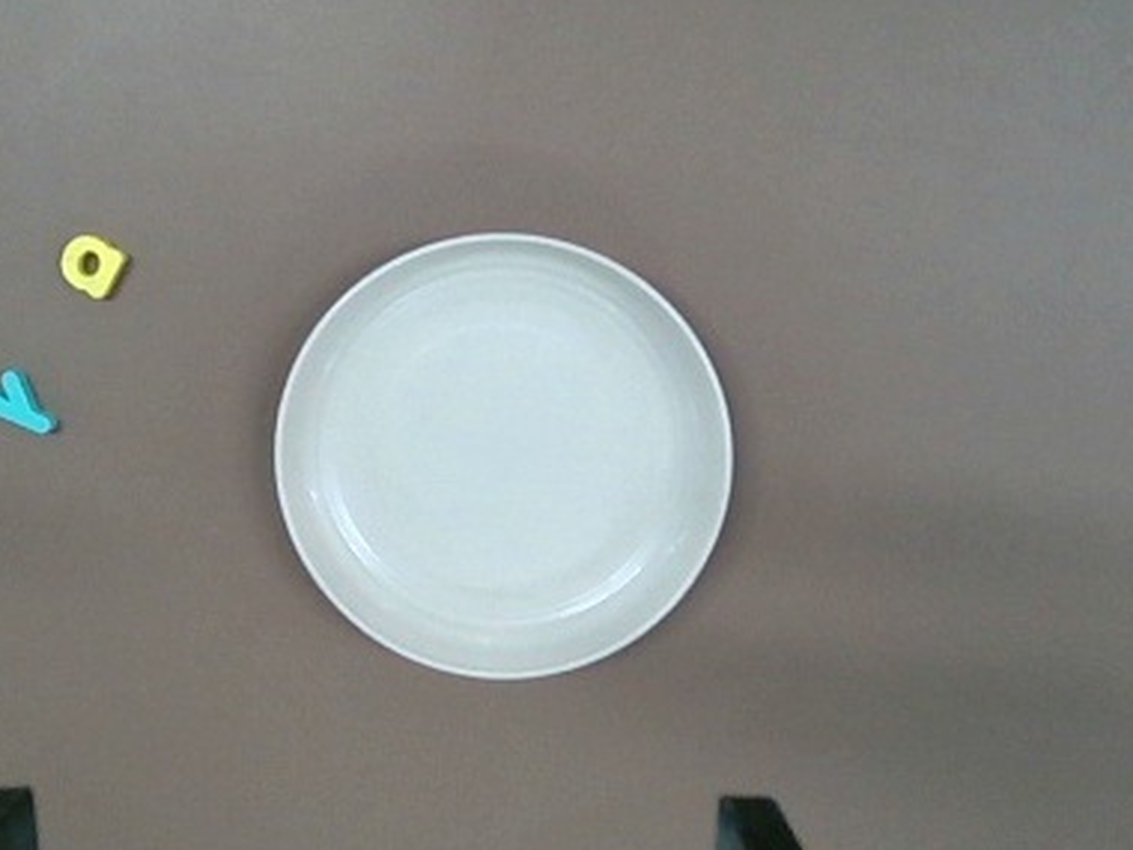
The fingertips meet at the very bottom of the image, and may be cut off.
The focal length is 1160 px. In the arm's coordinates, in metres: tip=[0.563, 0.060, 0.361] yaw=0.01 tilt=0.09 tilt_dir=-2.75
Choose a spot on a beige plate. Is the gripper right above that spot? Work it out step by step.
Beige plate: at (505, 454)
Spot straight below the gripper: (496, 415)
Gap right in the image ≈ 0.004 m
Gap up in the image ≈ -0.018 m
Image right, in the arm's axes = (cos(yaw), sin(yaw)) = (cos(0.01), sin(0.01)) = (1.000, 0.010)
Image up, in the arm's axes = (-sin(yaw), cos(yaw)) = (-0.010, 1.000)
Move = gap right * image right + gap up * image up = 0.004 * (1.000, 0.010) + (-0.018) * (-0.010, 1.000) = (0.004, -0.018) m
Goal = tip + move = (0.563, 0.060) + (0.004, -0.018) = (0.567, 0.042) m
Length of the move = sqrt(0.004^2 + (-0.018)^2) = 0.018 m
Lined up (within 0.02 m)? 0.018 < 0.02, so yes
